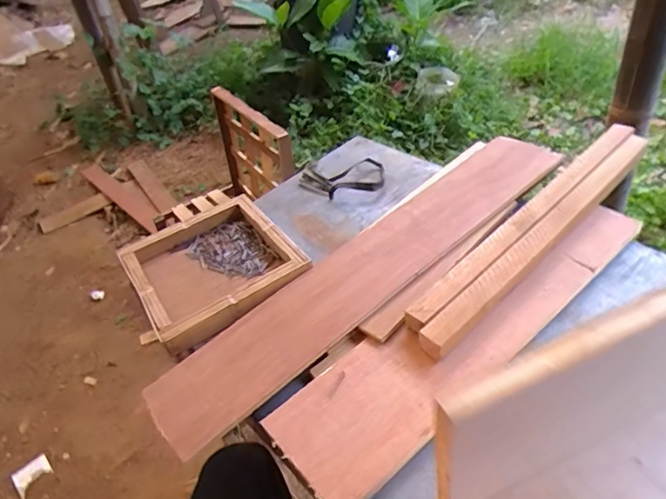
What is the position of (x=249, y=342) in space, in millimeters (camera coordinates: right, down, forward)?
(-108, 119, 628)

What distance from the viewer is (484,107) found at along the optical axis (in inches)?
91.30

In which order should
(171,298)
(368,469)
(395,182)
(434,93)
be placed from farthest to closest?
(434,93), (395,182), (171,298), (368,469)

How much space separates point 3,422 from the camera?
56.48 inches

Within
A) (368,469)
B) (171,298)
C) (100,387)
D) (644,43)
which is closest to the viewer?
(368,469)

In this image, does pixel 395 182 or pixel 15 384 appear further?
pixel 15 384

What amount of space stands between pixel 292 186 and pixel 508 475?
0.612 meters

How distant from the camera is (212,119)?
8.171ft

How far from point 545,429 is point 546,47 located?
7.895 ft

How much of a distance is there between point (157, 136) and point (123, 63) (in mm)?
378

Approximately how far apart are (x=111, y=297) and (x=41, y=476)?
653 millimetres

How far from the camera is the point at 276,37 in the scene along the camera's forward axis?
8.527ft

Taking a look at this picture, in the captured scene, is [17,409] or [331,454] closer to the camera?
[331,454]

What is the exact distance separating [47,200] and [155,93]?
80.6cm

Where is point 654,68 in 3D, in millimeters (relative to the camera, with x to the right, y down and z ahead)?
(675, -382, 1057)

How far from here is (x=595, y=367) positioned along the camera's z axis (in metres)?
0.509

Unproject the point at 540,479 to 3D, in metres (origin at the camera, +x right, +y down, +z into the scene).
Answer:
(0.185, 0.206, 0.447)

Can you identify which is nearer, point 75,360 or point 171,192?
point 75,360

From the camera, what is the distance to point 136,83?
2.513 meters

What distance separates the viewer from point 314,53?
2236 millimetres

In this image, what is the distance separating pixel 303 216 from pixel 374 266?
200 millimetres

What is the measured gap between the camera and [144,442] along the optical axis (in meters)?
1.266

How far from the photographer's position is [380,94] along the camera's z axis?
218.9cm
